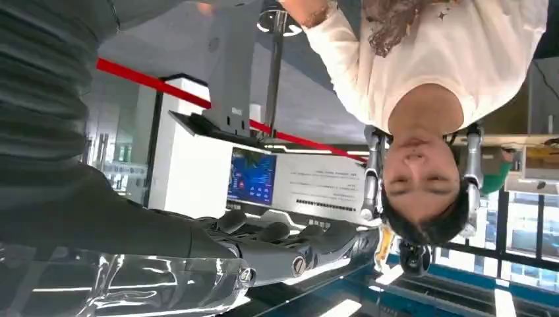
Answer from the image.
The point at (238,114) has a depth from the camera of 60 in.
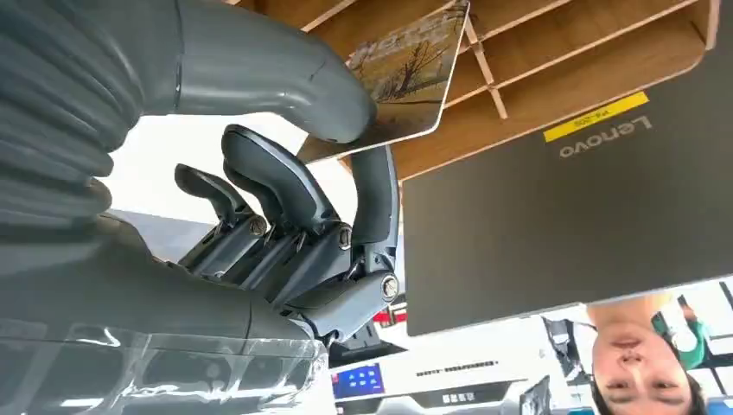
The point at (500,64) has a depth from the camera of 8 in.
